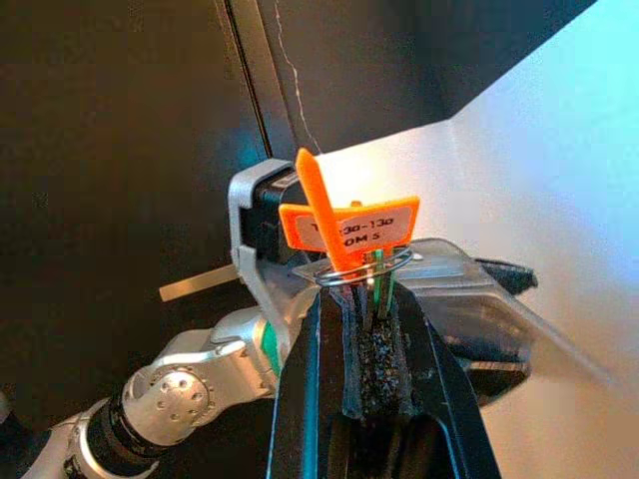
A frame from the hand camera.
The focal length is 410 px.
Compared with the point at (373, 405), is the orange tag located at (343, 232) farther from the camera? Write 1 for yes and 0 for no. 1
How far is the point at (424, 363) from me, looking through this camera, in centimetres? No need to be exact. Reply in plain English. Along the camera's viewing axis, the point at (424, 363) is 8cm out.
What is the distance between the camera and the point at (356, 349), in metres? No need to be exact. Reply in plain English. In this image, the depth of the point at (356, 349) is roughly 0.08m.
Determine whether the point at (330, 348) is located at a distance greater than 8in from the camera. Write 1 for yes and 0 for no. 0
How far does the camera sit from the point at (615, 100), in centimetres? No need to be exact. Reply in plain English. In this image, the depth of the point at (615, 100) is roughly 26cm.
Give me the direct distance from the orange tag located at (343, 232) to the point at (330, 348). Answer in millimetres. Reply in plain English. The orange tag located at (343, 232) and the point at (330, 348) are 27mm apart.
